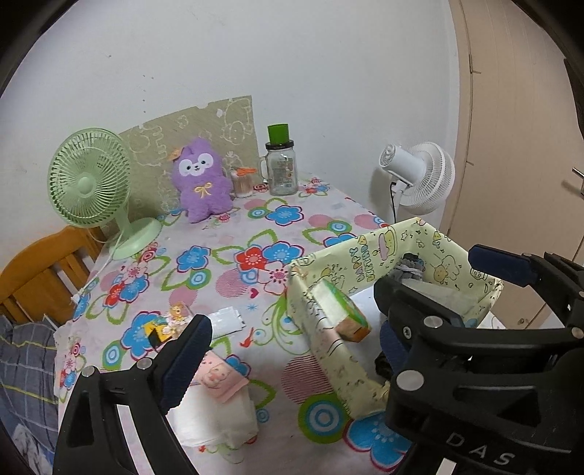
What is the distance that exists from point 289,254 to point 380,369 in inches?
9.95

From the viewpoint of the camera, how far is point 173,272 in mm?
379

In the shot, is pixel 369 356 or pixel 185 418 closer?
pixel 185 418

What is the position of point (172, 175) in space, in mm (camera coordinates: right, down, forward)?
(-318, -209, 499)

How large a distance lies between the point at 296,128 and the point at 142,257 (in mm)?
571

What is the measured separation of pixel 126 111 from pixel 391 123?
919 millimetres

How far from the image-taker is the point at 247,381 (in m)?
0.206

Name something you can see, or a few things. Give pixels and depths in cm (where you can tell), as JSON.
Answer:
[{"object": "orange-and-green tissue pack", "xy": [347, 310], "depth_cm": 19.8}, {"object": "purple plush", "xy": [202, 179], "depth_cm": 49.3}, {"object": "yellow-green cartoon-print box", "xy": [365, 255], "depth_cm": 25.7}, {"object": "wooden chair", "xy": [40, 270]}, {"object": "pink tissue pack", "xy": [218, 376], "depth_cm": 20.7}, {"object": "green desk fan", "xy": [87, 179]}]

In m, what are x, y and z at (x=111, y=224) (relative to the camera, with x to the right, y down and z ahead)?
(-0.579, -0.097, 0.534)

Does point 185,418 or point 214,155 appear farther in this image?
point 214,155

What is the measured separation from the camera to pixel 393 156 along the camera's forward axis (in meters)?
0.631

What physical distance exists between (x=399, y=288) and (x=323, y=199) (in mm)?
487

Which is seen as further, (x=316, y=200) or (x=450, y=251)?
(x=316, y=200)

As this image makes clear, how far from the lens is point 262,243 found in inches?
16.70

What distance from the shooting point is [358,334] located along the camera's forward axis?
0.225 metres

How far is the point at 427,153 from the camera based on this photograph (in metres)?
0.650

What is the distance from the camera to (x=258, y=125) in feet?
1.896

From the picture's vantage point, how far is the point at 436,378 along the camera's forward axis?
0.146 feet
